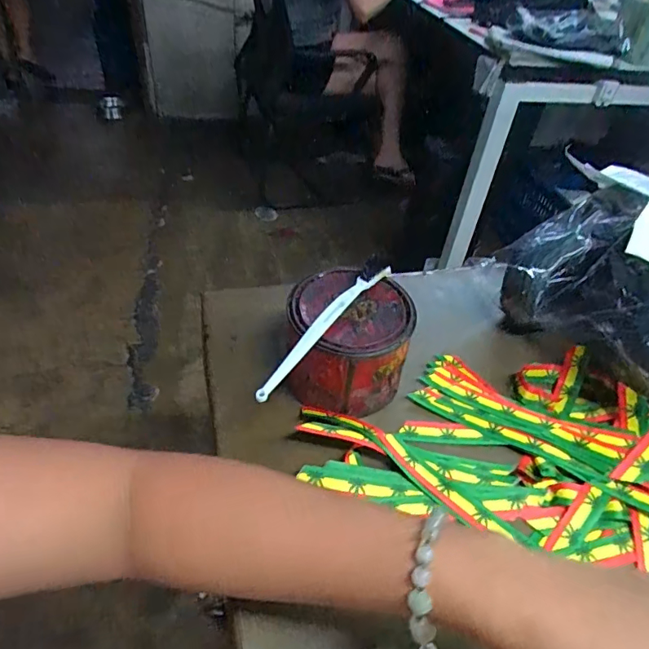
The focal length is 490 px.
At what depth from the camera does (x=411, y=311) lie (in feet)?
1.327

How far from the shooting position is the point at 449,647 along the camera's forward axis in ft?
1.019

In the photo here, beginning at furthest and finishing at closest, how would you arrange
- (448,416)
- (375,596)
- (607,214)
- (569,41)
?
1. (569,41)
2. (607,214)
3. (448,416)
4. (375,596)

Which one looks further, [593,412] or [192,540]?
[593,412]

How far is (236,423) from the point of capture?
42.3 cm

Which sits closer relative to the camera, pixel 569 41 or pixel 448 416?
pixel 448 416

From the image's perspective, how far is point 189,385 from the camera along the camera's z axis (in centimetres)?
144.2

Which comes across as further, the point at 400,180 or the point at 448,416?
the point at 400,180

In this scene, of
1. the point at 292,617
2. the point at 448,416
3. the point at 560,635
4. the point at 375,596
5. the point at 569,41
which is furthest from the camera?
the point at 569,41

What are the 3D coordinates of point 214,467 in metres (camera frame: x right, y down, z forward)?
(-0.063, 0.081, 0.280)

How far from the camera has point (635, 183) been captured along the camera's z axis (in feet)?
1.719

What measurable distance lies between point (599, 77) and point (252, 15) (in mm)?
1845

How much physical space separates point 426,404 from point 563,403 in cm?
12.6

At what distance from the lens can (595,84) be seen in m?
1.181

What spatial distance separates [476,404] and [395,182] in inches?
66.51

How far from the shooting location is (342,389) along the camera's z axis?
1.328ft

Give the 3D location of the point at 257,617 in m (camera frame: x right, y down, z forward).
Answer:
(-0.043, 0.188, 0.316)

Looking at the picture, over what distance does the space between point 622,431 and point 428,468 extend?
16.8 cm

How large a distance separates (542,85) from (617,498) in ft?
3.494

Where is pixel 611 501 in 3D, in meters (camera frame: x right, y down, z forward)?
(0.220, 0.135, 0.378)

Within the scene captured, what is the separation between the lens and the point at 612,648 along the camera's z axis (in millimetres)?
189

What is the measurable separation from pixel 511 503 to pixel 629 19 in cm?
135.1

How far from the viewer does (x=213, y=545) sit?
0.254 meters
